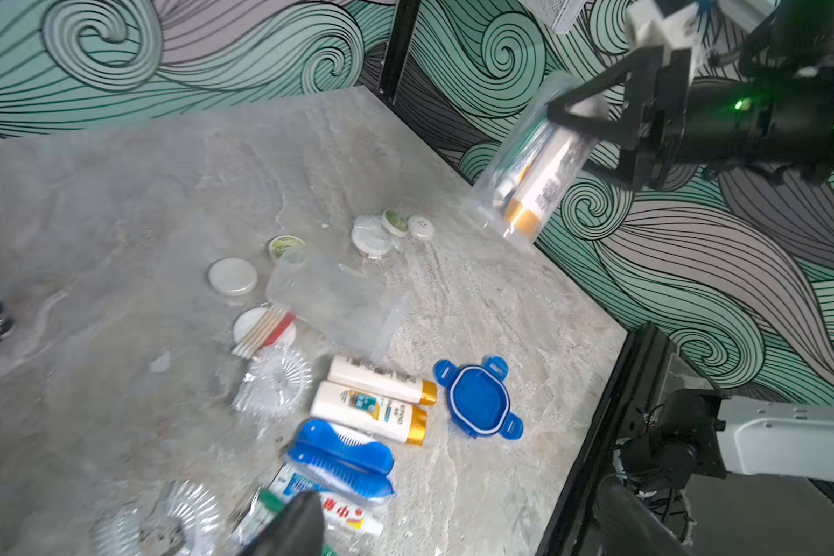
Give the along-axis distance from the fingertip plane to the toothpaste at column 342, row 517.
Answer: roughly 0.144 meters
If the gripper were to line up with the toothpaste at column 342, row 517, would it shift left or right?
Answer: left
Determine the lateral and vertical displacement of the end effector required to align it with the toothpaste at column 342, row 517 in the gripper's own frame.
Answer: left 0.105 meters / down 0.225 meters
